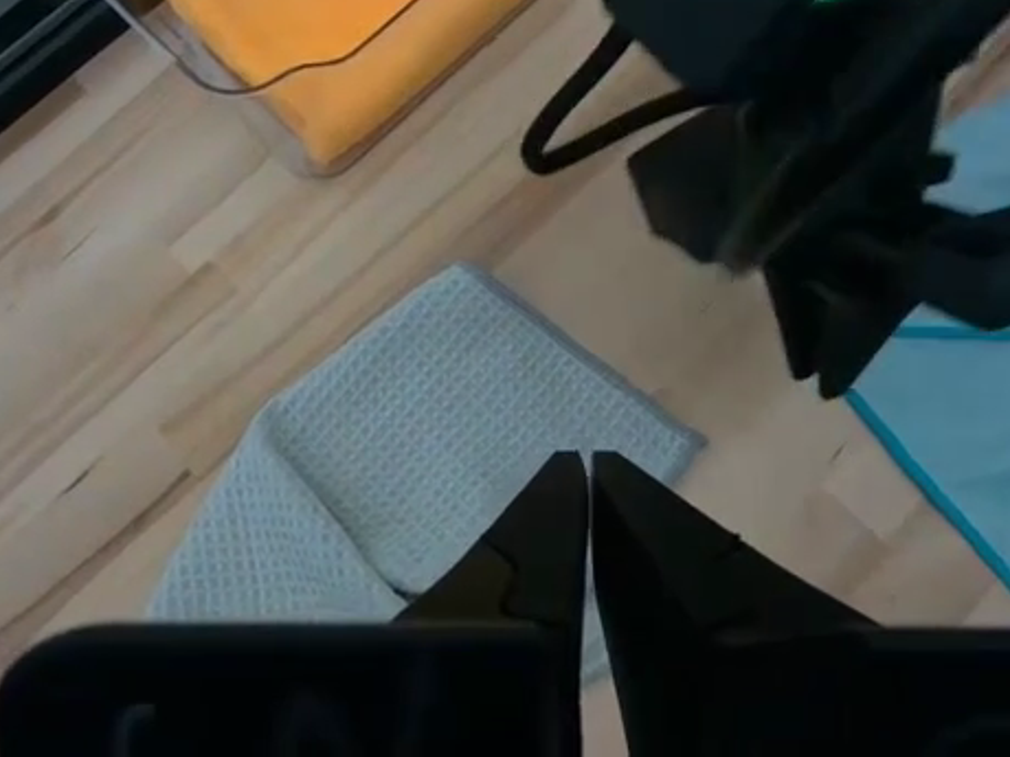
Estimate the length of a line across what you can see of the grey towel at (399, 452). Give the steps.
Actual size ~ 24.2 cm
Edge pixels: (170, 564), (593, 359)
Size in the image = sqrt((593 - 170)**2 + (564 - 359)**2) = 470 px
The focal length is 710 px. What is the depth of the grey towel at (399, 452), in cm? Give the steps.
Depth = focal length * actual size / size in the image = 710 * 24.2 / 470 = 36.6 cm
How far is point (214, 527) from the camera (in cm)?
36.4
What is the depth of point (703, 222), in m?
0.231
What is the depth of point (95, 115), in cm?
43.0
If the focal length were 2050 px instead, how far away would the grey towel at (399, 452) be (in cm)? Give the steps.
Depth = focal length * actual size / size in the image = 2050 * 24.2 / 470 = 105.6 cm
